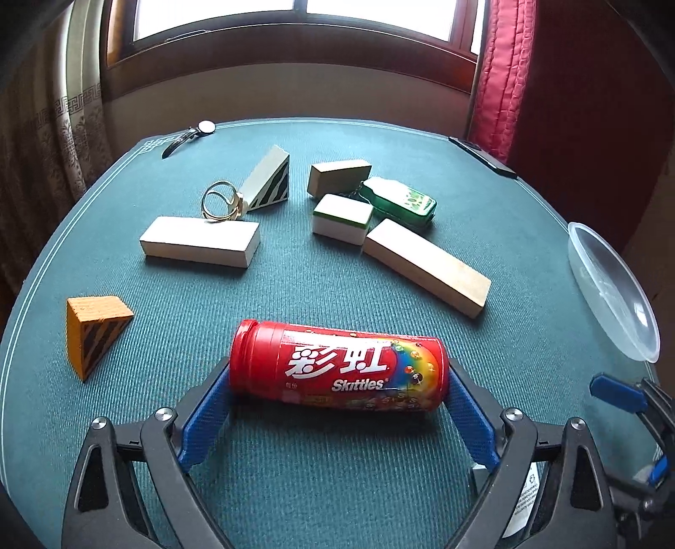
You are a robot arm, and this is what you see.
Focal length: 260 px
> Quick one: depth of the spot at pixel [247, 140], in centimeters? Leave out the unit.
31.8
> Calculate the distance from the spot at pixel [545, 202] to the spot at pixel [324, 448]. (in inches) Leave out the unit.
20.8
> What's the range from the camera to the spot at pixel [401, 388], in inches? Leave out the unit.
3.7
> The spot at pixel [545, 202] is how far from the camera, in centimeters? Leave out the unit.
35.6
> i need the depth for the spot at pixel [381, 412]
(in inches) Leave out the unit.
4.4
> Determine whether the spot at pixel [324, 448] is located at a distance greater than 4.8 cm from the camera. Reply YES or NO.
YES.
